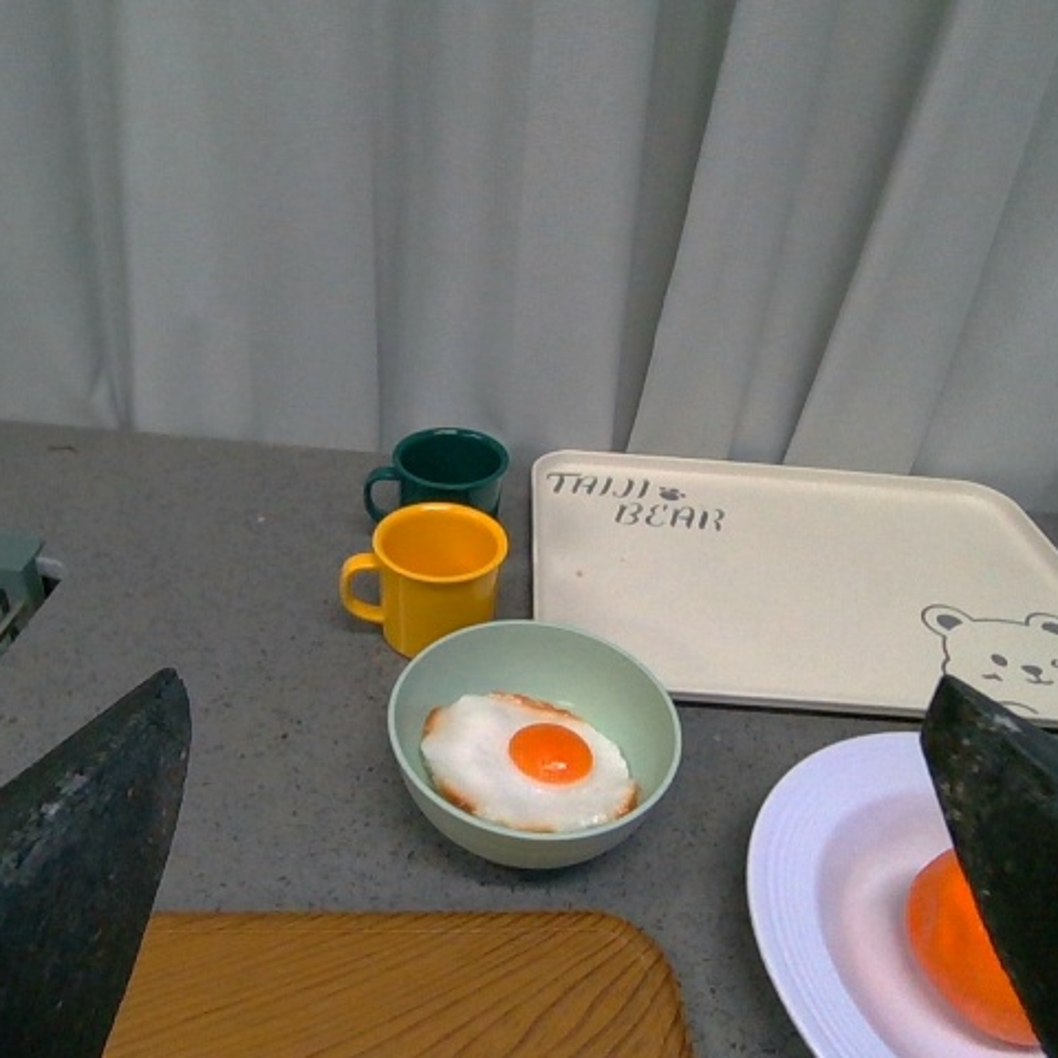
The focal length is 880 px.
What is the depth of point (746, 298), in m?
0.637
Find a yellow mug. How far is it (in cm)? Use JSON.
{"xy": [437, 556], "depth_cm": 54.1}
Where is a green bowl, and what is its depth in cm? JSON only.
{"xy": [554, 662], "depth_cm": 46.5}
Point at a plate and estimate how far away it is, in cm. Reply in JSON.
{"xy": [810, 589], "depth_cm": 60.1}
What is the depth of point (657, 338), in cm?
65.6
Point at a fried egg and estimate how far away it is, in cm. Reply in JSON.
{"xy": [521, 761], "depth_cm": 42.5}
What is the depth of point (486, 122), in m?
0.592
